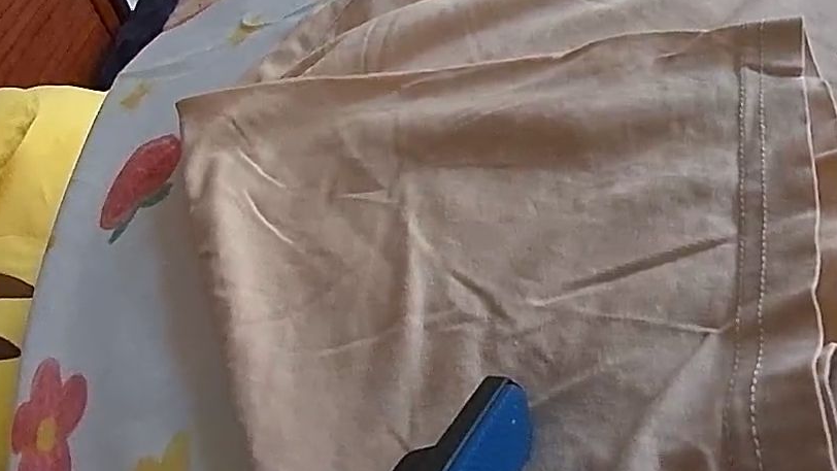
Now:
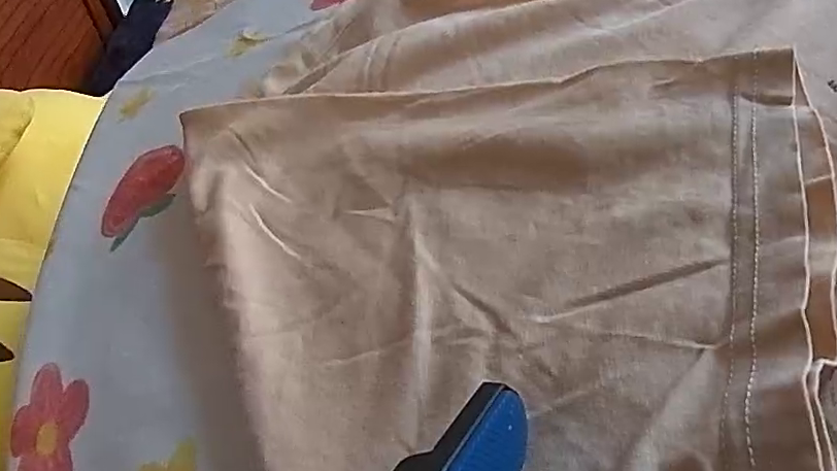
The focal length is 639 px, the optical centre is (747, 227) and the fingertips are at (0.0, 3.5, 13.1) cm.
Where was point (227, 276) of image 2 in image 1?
[219, 264]
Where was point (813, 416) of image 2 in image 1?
[823, 404]
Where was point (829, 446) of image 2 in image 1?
out of view
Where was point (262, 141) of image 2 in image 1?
[258, 126]
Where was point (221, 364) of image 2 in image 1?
[213, 354]
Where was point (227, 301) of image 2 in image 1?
[218, 289]
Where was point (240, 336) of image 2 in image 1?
[231, 324]
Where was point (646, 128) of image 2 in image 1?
[650, 101]
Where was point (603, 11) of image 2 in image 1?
out of view
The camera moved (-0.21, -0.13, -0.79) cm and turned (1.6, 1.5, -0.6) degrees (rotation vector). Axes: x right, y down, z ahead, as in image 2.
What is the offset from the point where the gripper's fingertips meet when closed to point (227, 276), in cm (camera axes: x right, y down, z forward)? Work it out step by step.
Match in image 1: (219, 264)
Lens distortion: too large to triangulate
Depth ≈ 12.8 cm
Right of the camera ≈ -13.9 cm
Down from the camera ≈ 1.3 cm
Offset = (right, down, depth) − fingertips = (-13.9, 1.3, 12.8) − (0.0, 3.5, 13.1) = (-13.9, -2.2, -0.3) cm
Is that point where the fingertips would close? no
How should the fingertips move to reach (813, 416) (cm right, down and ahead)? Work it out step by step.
Match in image 1: (823, 404)
Lens distortion: small
With the camera's turn undone = (823, 404) rotated by (-1.6, -1.5, 0.6) degrees = (805, 424)
Disparity in x = 805 − 813 = -8 px, too small to triangulate
Depth ≈ 11.4 cm
Right of the camera = (x − centre x) × depth ÷ focal length = (813 − 747) × 11.4 ÷ 639 = 1.2 cm
Down from the camera = (y − centre y) × depth ÷ focal length = (416 − 227) × 11.4 ÷ 639 = 3.4 cm
Offset = (right, down, depth) − fingertips = (1.2, 3.4, 11.4) − (0.0, 3.5, 13.1) = (1.2, -0.1, -1.7) cm
Is that point where the fingertips would close? yes
